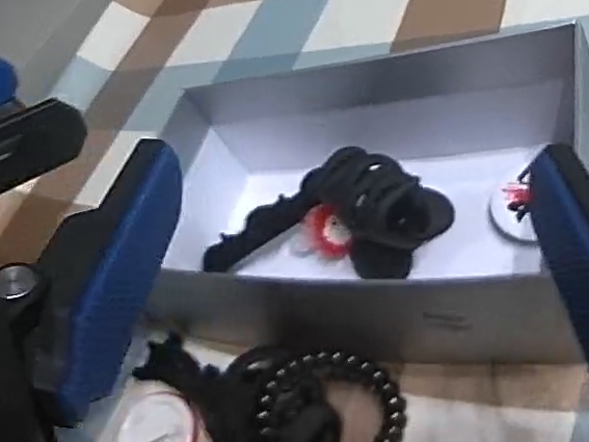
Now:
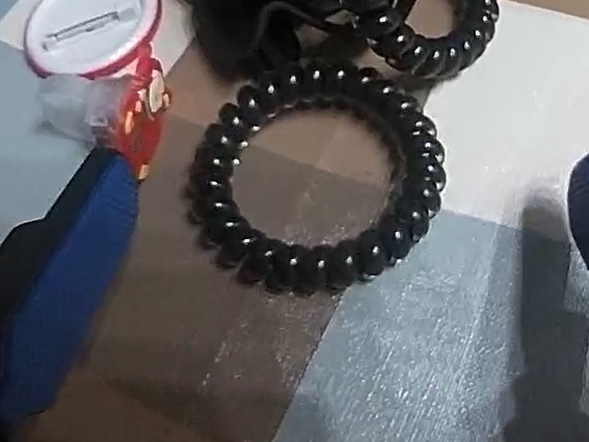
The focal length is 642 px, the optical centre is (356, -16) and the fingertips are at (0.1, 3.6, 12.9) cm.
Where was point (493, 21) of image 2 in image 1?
[402, 427]
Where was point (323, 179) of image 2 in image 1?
out of view
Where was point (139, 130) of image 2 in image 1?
out of view
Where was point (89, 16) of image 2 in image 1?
[154, 435]
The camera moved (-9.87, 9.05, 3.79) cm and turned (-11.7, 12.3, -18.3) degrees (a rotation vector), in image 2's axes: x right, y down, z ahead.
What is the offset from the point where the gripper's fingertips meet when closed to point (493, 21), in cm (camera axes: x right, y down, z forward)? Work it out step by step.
Match in image 1: (402, 427)
Lens distortion: noticeable, but triangulation still works here
Corrected for the turn = (402, 427) rotated by (11.7, -12.3, 18.3) degrees = (157, 238)
Parallax in x = 157 − 493 = -336 px
Pixels from centre = 157 − 356 = -199 px
Depth = (focal length × move right − pixels from centre × move ahead) / parallax = (642 × (-9.87) − (-199) × 3.79) / (-336) = (-6336.54 − (-754.21)) / (-336) = -5582.33 / (-336) = 16.6 cm
Right of the camera = (x − centre x) × depth / focal length = (493 − 356) × 16.6 / 642 = 3.5 cm
Down from the camera = (y − centre y) × depth / focal length = (21 − (-16)) × 16.6 / 642 = 1.0 cm
Offset = (right, down, depth) − fingertips = (3.5, 1.0, 16.6) − (0.1, 3.6, 12.9) = (3.4, -2.6, 3.7) cm
Would closing now pinch that exact spot? no
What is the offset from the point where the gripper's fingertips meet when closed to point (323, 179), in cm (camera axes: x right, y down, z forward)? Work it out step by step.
Match in image 1: out of view, so can't triangulate
Estimated depth ≈ 13.4 cm
Right of the camera = (x − centre x) × depth / focal length = (323 − 356) × 13.4 / 642 = -0.7 cm
Down from the camera = (y − centre y) × depth / focal length = (179 − (-16)) × 13.4 / 642 = 4.1 cm
Offset = (right, down, depth) − fingertips = (-0.7, 4.1, 13.4) − (0.1, 3.6, 12.9) = (-0.8, 0.5, 0.5) cm
Would closing now pinch that exact spot? yes
